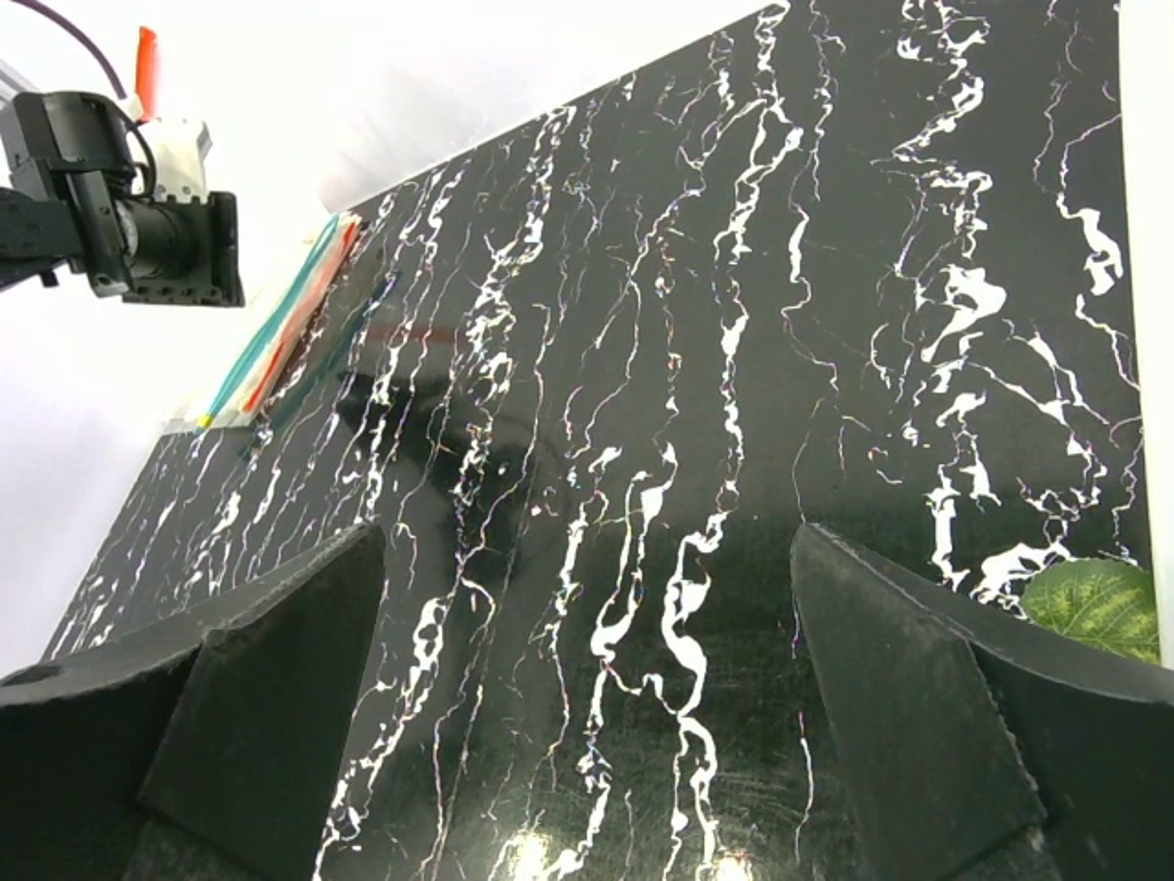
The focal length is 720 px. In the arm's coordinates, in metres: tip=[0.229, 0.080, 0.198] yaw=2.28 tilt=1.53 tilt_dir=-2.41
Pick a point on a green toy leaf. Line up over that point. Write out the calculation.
Green toy leaf: at (1097, 604)
Spot straight below the gripper: (853, 749)
Gap right in the image ≈ 0.096 m
Gap up in the image ≈ 0.030 m
Image right, in the arm's axes = (cos(yaw), sin(yaw)) = (cos(2.28), sin(2.28)) = (-0.651, 0.759)
Image up, in the arm's axes = (-sin(yaw), cos(yaw)) = (-0.759, -0.651)
Move = gap right × image right + gap up × image up = 0.096 × (-0.651, 0.759) + 0.030 × (-0.759, -0.651) = (-0.085, 0.053) m
Goal = tip + move = (0.229, 0.080) + (-0.085, 0.053) = (0.144, 0.133) m
Length of the move = √((-0.085)² + 0.053²) = 0.100 m
Lined up before the move (within 0.02 m)? 0.100 ≥ 0.02, so no
